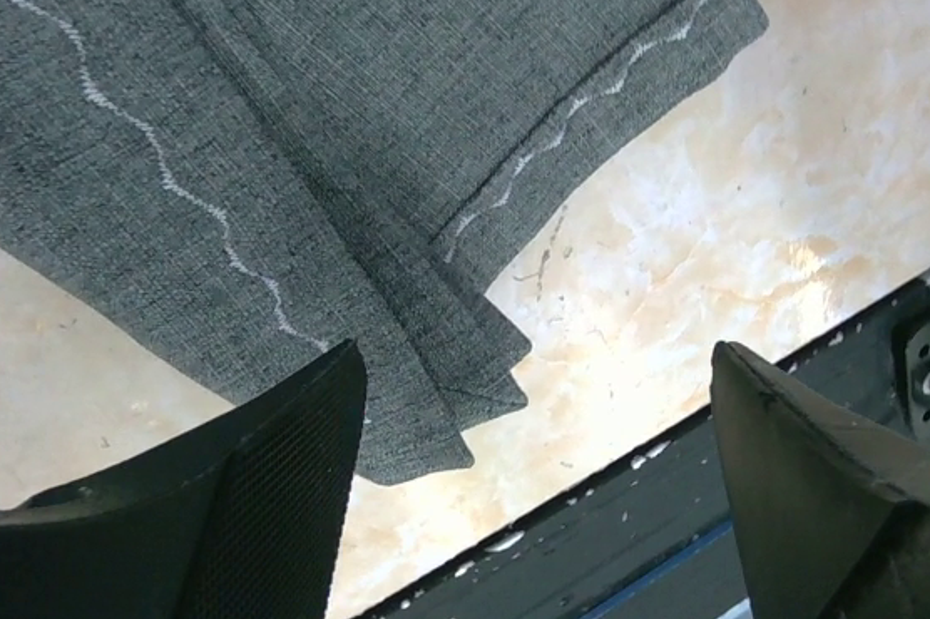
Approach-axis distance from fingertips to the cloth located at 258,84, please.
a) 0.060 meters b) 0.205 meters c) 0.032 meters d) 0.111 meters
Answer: a)
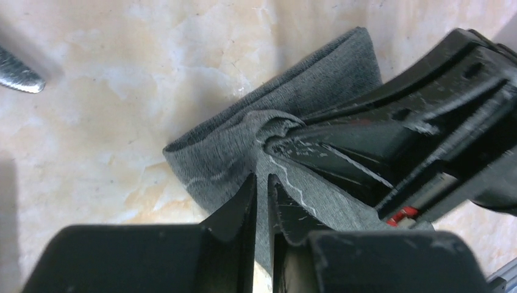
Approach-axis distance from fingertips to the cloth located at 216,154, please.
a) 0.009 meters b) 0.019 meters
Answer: b)
